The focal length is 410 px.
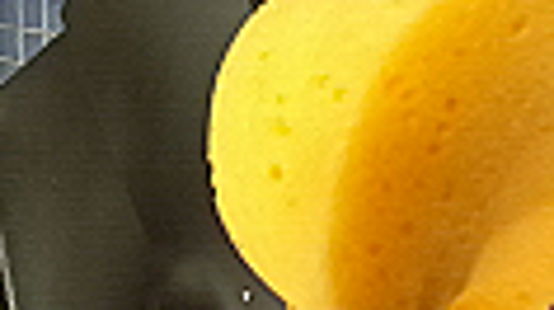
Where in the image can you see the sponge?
[438,138]

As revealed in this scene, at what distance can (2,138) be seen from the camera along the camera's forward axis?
0.371 metres

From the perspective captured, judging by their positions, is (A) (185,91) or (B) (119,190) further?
(B) (119,190)

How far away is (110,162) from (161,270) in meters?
0.099

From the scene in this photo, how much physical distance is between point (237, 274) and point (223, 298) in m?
0.016

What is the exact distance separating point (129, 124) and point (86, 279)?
0.448 feet

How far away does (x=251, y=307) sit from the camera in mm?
234

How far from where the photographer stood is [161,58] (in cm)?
24.5

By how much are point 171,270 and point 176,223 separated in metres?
0.029

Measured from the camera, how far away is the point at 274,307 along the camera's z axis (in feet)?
0.762

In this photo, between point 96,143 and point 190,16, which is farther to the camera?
point 96,143

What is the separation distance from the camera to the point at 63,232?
12.98 inches

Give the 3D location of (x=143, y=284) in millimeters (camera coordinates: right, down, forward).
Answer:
(-96, 93, 302)

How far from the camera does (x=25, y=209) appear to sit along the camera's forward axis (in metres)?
0.351

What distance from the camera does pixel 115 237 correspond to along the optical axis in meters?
0.309

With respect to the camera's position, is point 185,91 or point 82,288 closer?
point 185,91

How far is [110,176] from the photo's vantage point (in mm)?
309

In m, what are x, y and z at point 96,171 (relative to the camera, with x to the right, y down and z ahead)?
(-0.136, 0.012, 0.315)
